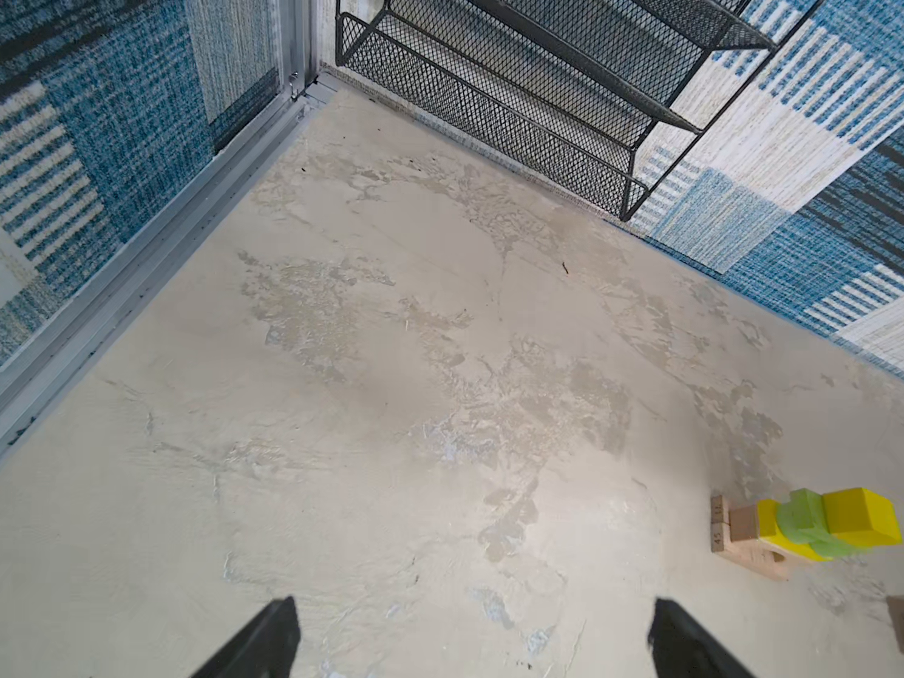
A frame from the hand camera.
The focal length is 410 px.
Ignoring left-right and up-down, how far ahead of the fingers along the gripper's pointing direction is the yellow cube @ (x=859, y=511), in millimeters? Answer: Around 156 mm to go.
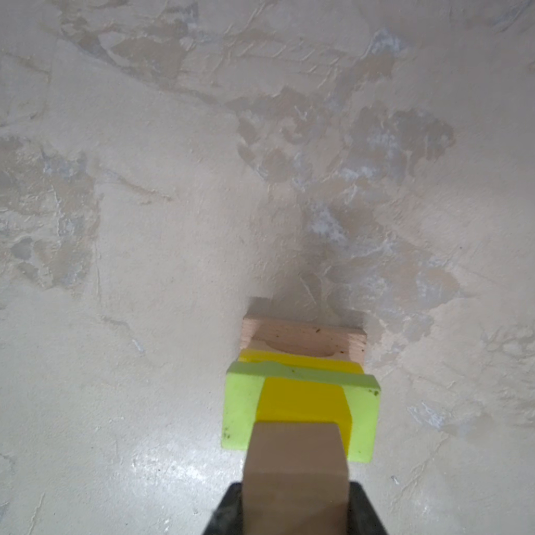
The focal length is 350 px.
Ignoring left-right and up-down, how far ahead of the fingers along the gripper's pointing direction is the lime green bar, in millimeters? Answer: Around 49 mm to go.
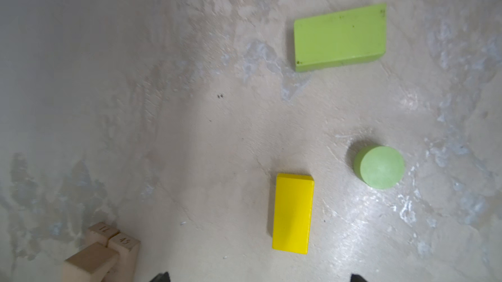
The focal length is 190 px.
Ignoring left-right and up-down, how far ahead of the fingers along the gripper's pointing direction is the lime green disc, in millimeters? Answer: Around 61 mm to go.
